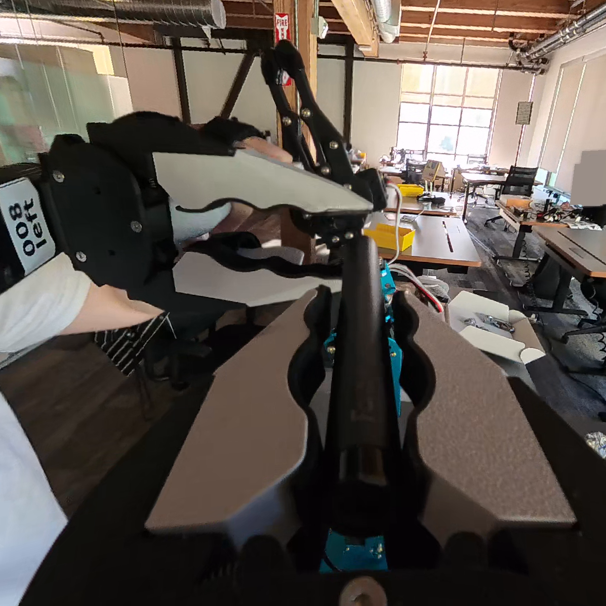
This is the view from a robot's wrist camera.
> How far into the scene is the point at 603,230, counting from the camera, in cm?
306.2 cm
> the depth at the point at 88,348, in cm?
290.5 cm
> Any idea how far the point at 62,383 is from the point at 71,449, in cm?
61.9 cm
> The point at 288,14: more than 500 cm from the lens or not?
no
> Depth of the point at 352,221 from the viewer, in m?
0.190 m
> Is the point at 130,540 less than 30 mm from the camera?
no
